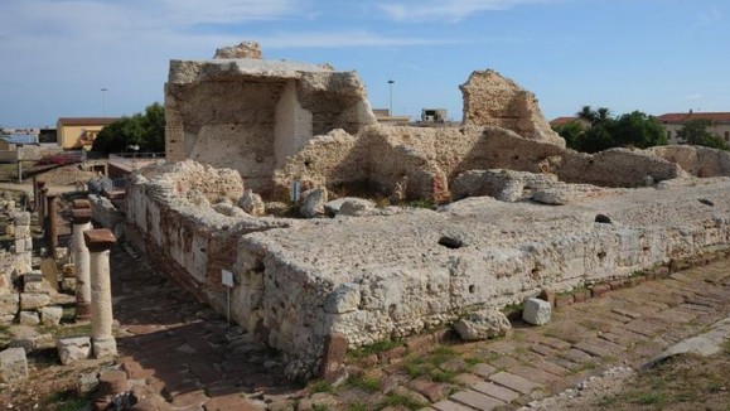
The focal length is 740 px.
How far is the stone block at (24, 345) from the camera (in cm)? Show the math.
Edges: (10, 345), (36, 346)
Physical size ≈ 31.4 cm
Size in pixels = √((36 − 10)² + (346 − 345)²) = 26 px
Depth = focal length × physical size ÷ size in pixels = 740 × 31.4 ÷ 26 = 893.7 cm
